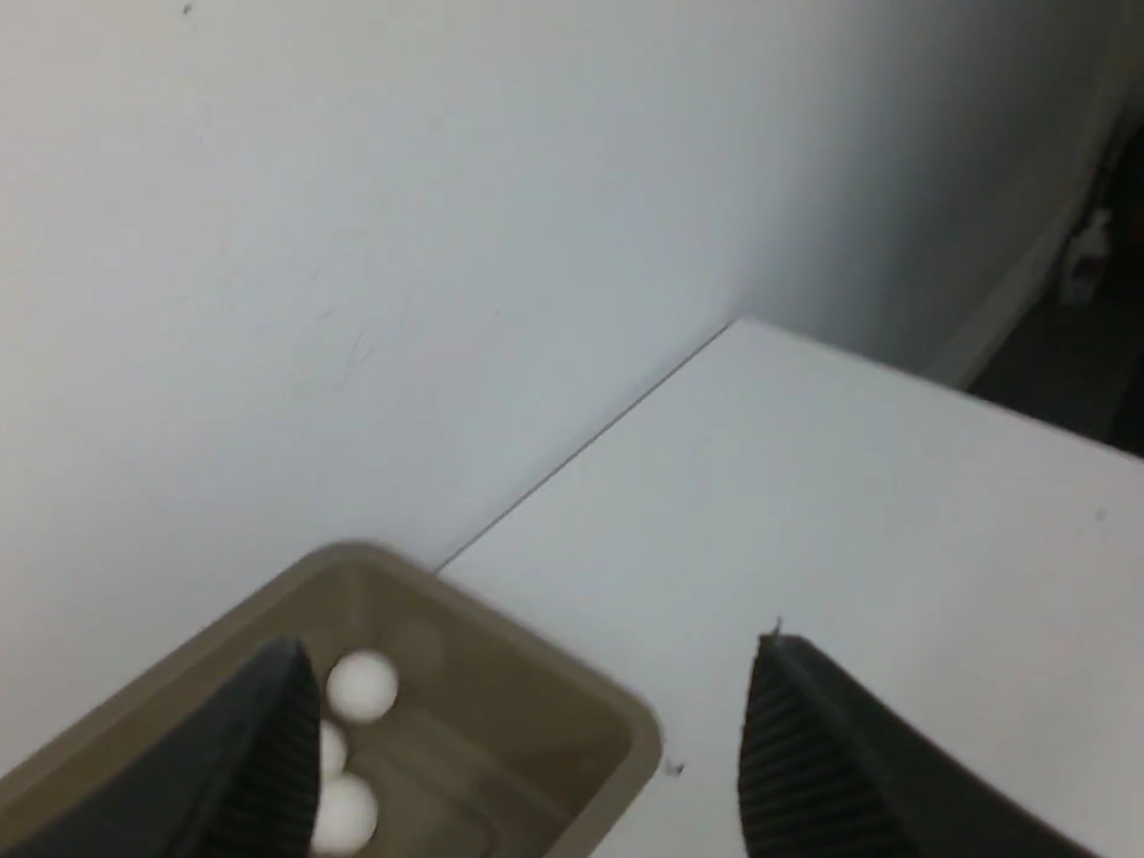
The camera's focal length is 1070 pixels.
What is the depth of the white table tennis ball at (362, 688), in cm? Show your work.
Real span ≈ 4.1 cm
Edges: (362, 650), (362, 723)
Span in the image = 723 − 650 = 73 px
Distance from the camera = focal length × real span / span in the image = 1070 × 4.1 / 73 = 60.1 cm
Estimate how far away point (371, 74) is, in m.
0.499
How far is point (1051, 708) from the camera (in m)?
0.633
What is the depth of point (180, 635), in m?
0.555
